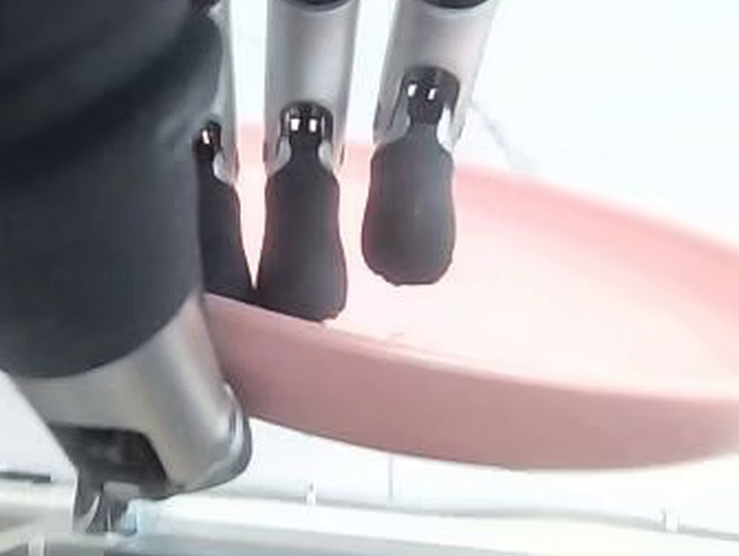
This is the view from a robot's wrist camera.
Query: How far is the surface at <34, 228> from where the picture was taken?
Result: 61 millimeters
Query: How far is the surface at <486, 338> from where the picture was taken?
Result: 228 millimeters
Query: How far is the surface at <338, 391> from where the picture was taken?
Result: 116 millimeters
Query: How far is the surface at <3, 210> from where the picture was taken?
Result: 58 millimeters
